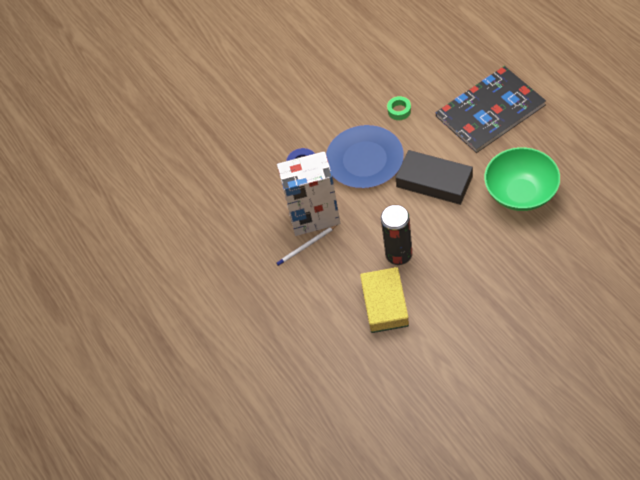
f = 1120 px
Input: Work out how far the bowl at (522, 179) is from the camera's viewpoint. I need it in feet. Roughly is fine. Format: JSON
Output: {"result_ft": 7}
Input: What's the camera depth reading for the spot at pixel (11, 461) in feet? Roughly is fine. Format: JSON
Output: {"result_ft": 7}
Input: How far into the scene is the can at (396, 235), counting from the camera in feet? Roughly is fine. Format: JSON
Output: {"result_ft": 7}
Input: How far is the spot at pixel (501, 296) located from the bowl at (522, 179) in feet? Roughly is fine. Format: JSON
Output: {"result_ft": 1}
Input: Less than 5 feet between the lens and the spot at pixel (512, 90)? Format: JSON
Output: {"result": false}
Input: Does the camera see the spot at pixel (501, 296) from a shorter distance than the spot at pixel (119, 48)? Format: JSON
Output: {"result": true}
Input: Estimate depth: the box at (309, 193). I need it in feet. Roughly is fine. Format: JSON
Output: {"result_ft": 7}
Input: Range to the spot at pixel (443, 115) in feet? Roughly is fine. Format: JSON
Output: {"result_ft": 8}
